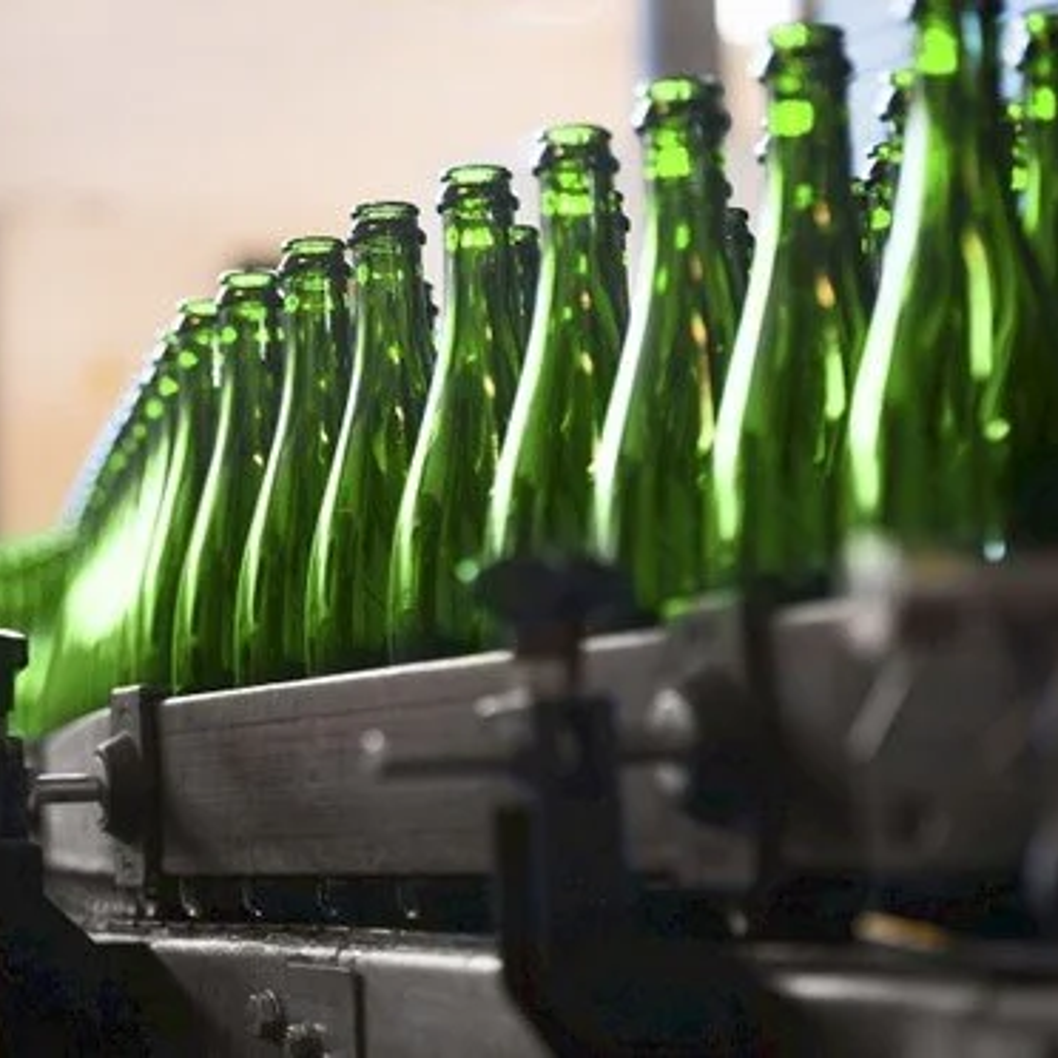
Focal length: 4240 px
how much deeper in the frame is the bottle body at x=462, y=422 than the green glass bottle at x=797, y=331
Give it in metres. Return JSON.
=> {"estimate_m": 0.30}
how much deeper in the frame is point x=271, y=527 than point x=979, y=135
Give it in metres. Return JSON.
=> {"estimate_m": 0.60}
Depth to point x=604, y=752, please. Give it in metres. Return JSON.
=> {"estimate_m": 1.71}
Say the depth of point x=641, y=792. Give it in metres. Return JSON.
=> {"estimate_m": 1.74}
